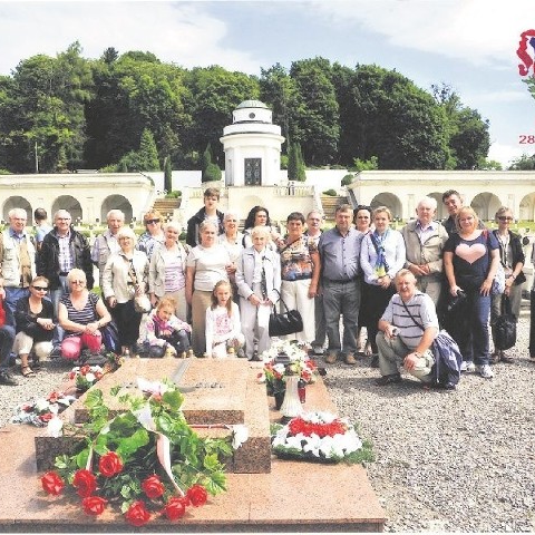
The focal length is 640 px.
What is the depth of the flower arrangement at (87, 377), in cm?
536.3
